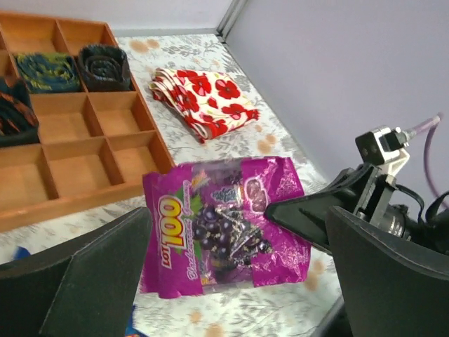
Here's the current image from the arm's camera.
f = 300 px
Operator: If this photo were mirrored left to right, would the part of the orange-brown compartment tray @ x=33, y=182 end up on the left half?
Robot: no
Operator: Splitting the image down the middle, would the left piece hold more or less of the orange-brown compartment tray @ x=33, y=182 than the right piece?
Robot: more
